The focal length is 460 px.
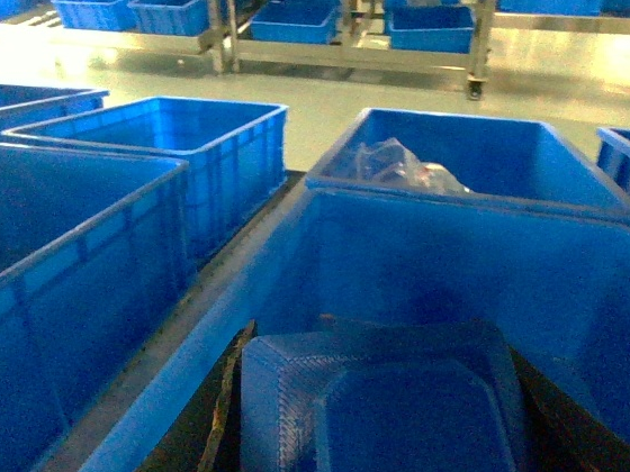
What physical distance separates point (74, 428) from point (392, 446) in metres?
0.398

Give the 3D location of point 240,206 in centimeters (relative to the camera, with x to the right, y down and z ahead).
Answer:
(-12.4, -4.9, 76.4)

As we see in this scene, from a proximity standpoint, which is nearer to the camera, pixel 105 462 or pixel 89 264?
pixel 105 462

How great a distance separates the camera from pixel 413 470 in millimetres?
61

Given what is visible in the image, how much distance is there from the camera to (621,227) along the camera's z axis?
412 mm

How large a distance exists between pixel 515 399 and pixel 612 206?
1.655ft

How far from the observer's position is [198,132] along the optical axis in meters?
1.003

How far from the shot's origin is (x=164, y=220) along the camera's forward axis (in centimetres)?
51.2

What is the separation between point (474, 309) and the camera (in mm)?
482

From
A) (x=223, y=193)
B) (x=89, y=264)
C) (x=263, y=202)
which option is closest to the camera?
(x=89, y=264)

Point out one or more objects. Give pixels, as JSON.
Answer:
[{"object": "blue bin", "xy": [458, 259]}]

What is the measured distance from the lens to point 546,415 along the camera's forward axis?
67mm

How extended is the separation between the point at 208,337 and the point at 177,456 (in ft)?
0.650

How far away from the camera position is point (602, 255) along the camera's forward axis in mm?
421

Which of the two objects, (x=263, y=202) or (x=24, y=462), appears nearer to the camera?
(x=24, y=462)

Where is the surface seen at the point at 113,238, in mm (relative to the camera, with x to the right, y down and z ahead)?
(-185, 3, 421)

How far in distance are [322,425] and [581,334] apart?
0.470 metres

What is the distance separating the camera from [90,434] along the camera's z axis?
1.210 ft
